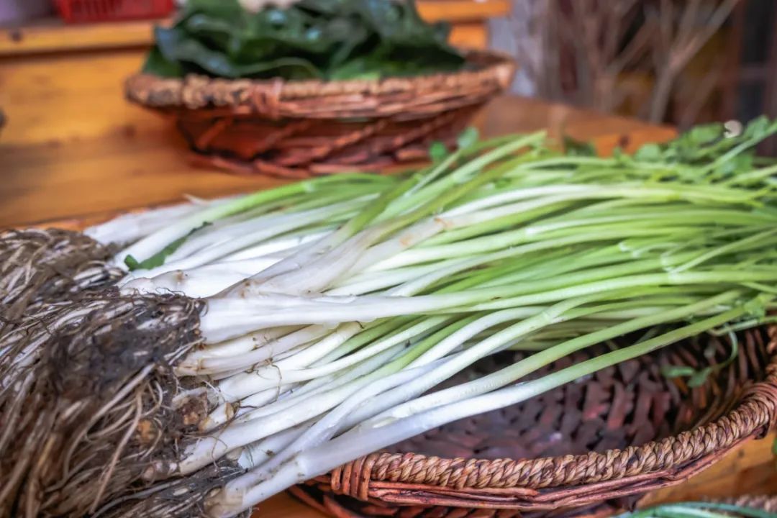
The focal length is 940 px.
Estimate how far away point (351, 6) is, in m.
0.889
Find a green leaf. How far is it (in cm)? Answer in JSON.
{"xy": [160, 254], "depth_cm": 59.6}
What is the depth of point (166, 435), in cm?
49.8
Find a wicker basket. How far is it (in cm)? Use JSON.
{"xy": [321, 116], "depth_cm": 76.9}
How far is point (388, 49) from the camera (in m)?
0.855
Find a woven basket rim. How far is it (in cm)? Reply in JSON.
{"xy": [314, 89], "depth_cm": 75.8}
